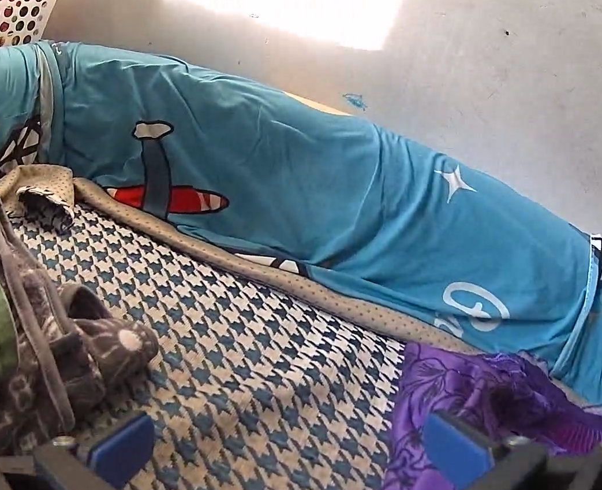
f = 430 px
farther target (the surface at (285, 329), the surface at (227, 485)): the surface at (285, 329)
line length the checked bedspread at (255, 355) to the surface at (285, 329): 47 mm
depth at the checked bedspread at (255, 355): 334 mm
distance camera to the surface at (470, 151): 488 mm
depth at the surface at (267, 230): 461 mm
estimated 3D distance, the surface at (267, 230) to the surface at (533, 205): 300 mm
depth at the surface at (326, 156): 445 mm
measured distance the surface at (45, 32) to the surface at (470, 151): 605 mm
